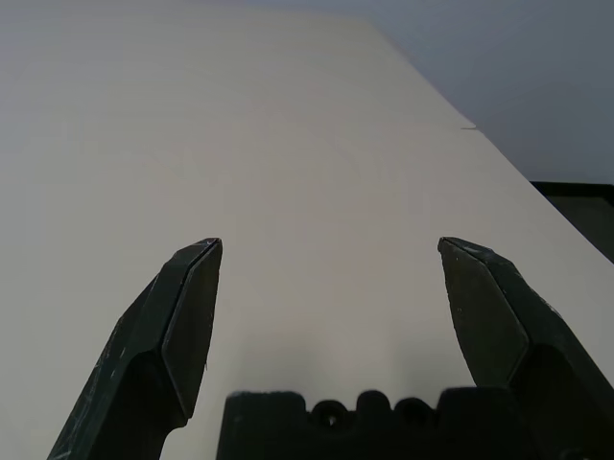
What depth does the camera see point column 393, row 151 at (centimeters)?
36.3
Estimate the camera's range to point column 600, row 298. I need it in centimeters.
23.4
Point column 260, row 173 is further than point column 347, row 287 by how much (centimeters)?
8.9
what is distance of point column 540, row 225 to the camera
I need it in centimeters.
29.0
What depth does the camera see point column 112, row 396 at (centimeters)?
6.5
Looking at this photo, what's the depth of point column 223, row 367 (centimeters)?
17.8
